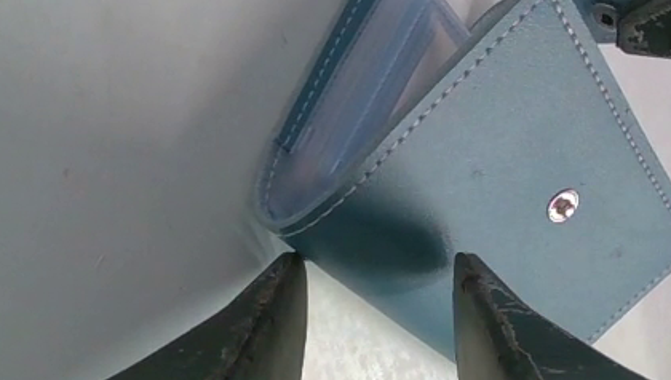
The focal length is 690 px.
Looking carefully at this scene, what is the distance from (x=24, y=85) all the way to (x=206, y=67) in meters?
0.04

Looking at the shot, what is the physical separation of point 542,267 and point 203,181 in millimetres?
83

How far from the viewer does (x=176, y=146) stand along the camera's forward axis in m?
0.14

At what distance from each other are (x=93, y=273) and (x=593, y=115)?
0.357 feet

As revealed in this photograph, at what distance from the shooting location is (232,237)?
149mm

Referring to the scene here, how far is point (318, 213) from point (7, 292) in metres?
0.06

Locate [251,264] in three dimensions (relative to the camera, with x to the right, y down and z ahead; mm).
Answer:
(-18, 16, 153)

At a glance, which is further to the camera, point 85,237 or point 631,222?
point 631,222

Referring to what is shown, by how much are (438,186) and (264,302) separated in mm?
50

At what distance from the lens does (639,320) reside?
11.22 inches

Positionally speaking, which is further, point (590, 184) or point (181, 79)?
point (590, 184)

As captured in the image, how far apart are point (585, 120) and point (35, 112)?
11.1 cm

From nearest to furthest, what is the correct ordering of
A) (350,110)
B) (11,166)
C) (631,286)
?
(11,166) < (350,110) < (631,286)

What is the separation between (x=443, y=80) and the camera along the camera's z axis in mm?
134

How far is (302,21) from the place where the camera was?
15.6 cm

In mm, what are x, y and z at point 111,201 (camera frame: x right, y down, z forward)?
(-41, 2, 131)

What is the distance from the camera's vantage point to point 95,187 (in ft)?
0.42

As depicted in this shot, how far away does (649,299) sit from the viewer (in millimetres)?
290

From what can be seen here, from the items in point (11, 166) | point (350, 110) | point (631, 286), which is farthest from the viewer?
point (631, 286)

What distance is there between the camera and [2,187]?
0.389 feet

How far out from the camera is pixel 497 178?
148 millimetres

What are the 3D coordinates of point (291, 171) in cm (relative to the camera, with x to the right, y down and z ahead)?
(-0.9, -0.4, 14.9)
